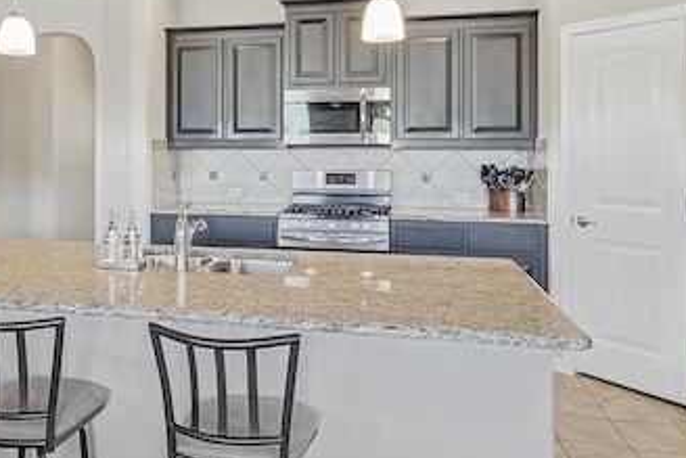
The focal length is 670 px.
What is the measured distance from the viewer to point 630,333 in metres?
3.99

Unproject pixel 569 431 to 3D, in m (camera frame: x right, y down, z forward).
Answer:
(1.03, 0.92, 3.46)

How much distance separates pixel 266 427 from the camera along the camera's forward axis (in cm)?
184

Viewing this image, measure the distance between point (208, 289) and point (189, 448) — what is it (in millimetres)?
480

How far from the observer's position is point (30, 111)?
6709 millimetres

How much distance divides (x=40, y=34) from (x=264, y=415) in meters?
4.38

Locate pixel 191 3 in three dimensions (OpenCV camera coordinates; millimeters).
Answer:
(-1193, -1778, 4994)

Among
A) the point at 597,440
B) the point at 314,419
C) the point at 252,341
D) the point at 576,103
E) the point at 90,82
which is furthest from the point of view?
the point at 90,82

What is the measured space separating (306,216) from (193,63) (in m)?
1.43

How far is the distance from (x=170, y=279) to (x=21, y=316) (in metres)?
0.49

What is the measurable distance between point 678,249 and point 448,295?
2.16 m

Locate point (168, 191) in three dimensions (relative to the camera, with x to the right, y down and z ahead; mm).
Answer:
(-1341, -287, 4973)

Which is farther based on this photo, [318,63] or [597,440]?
[318,63]

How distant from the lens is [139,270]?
2.31m

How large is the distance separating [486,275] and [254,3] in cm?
338

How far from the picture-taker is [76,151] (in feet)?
22.6

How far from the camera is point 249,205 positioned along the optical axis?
499 cm

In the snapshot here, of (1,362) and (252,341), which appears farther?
(1,362)

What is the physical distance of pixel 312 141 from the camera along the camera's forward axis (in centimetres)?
466

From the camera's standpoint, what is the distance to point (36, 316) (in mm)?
2083

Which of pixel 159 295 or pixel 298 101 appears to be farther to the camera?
pixel 298 101

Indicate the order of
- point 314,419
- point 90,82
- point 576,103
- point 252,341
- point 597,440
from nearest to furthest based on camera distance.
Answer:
point 252,341 → point 314,419 → point 597,440 → point 576,103 → point 90,82

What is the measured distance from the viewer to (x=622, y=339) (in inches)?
159
